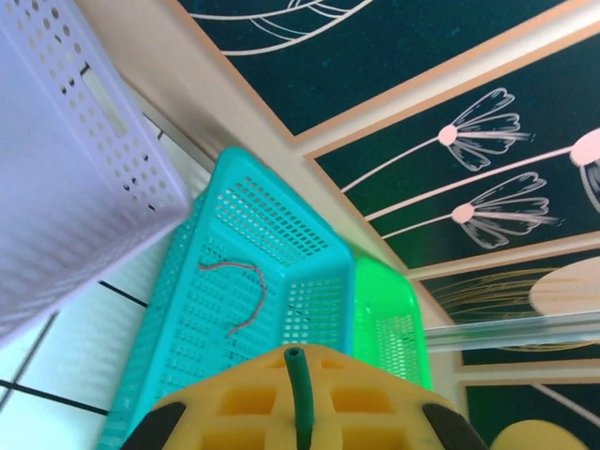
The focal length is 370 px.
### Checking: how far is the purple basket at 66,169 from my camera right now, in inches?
13.6

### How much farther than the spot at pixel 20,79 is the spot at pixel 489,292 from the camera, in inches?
14.4

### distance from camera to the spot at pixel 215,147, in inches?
20.2

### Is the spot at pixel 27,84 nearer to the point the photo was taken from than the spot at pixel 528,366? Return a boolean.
true

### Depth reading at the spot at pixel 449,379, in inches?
31.8

